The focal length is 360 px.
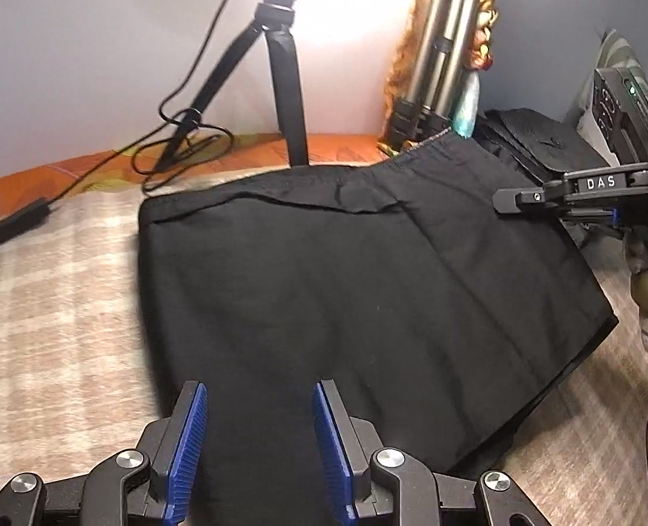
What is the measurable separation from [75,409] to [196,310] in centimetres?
8.7

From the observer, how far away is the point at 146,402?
157 mm

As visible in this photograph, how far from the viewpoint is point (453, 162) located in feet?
0.955

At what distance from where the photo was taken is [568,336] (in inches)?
8.38

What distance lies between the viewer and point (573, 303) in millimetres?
228

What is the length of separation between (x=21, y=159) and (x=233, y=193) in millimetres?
247

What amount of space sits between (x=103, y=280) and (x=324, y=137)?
0.317m

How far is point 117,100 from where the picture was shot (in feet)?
0.955

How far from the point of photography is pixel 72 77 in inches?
9.74

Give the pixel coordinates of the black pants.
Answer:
(344,283)

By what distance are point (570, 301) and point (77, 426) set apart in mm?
328

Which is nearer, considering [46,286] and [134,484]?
[134,484]

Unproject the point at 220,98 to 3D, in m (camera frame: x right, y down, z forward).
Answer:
(-0.103, -0.178, 0.350)

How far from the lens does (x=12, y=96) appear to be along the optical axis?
0.221 meters

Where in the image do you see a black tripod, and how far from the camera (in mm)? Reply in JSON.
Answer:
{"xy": [279, 58], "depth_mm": 252}

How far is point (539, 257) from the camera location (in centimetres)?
24.6

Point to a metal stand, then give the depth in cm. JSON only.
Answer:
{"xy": [451, 35], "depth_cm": 34.5}

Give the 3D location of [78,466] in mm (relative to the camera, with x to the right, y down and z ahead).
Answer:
(-113, 96, 123)

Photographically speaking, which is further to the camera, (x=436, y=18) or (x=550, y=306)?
(x=436, y=18)
